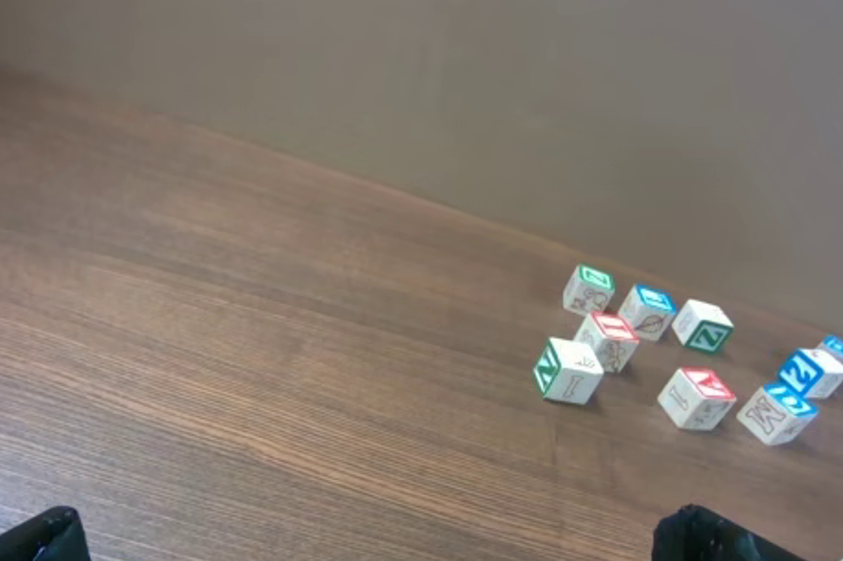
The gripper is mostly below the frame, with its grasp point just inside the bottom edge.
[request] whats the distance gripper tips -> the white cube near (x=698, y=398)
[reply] 36.0 cm
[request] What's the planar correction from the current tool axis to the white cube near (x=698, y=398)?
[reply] right 20.6 cm, then down 14.1 cm
